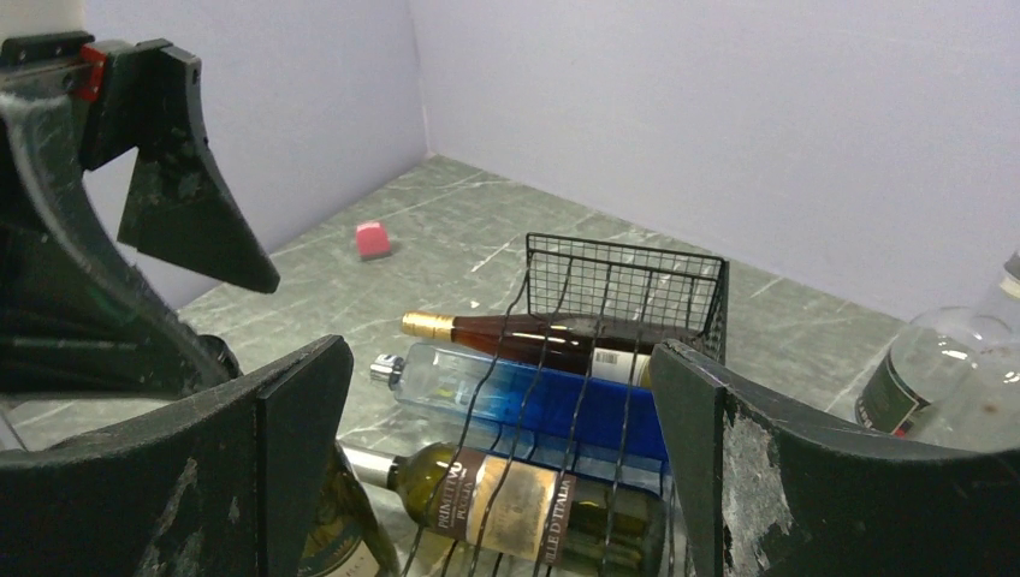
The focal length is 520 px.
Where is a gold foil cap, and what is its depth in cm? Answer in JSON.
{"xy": [426, 325], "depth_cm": 58.1}
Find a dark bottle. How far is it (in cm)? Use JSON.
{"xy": [621, 339], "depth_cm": 51.4}
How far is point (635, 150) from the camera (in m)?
0.73
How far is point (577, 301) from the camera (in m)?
0.67
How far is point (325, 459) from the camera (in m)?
0.13
